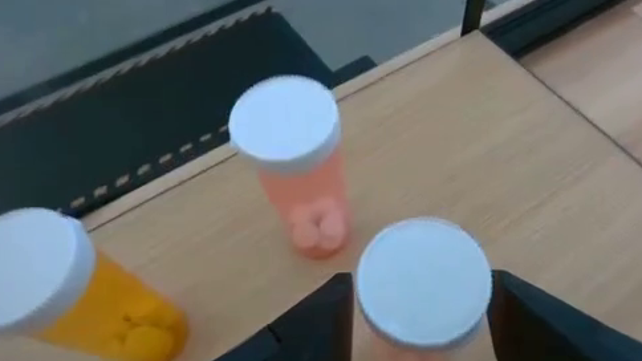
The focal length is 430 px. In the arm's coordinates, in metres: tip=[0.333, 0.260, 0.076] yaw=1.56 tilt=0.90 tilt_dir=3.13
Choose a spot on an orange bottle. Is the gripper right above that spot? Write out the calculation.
Orange bottle: at (70, 299)
Going straight down, the gripper lands at: (419, 291)
Gap right in the image: about -0.073 m
Gap up in the image: about -0.010 m
Image right, in the arm's axes = (cos(yaw), sin(yaw)) = (cos(1.56), sin(1.56)) = (0.011, 1.000)
Image up, in the arm's axes = (-sin(yaw), cos(yaw)) = (-1.000, 0.011)
Move = gap right * image right + gap up * image up = -0.073 * (0.011, 1.000) + (-0.010) * (-1.000, 0.011) = (0.009, -0.073) m
New position = tip + move = (0.333, 0.260) + (0.009, -0.073) = (0.342, 0.187) m
Distance to move = sqrt(0.009^2 + (-0.073)^2) = 0.074 m
Lined up (within 0.02 m)? 0.074 >= 0.02, so no
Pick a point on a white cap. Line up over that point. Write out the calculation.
White cap: at (425, 286)
Going straight down, the gripper lands at: (419, 291)
Gap right in the image: about -0.001 m
Gap up in the image: about -0.009 m
Image right, in the arm's axes = (cos(yaw), sin(yaw)) = (cos(1.56), sin(1.56)) = (0.011, 1.000)
Image up, in the arm's axes = (-sin(yaw), cos(yaw)) = (-1.000, 0.011)
Move = gap right * image right + gap up * image up = -0.001 * (0.011, 1.000) + (-0.009) * (-1.000, 0.011) = (0.009, -0.001) m
New position = tip + move = (0.333, 0.260) + (0.009, -0.001) = (0.342, 0.259) m
Distance to move = sqrt(0.009^2 + (-0.001)^2) = 0.009 m
Lined up already (within 0.02 m)? 0.009 < 0.02, so yes
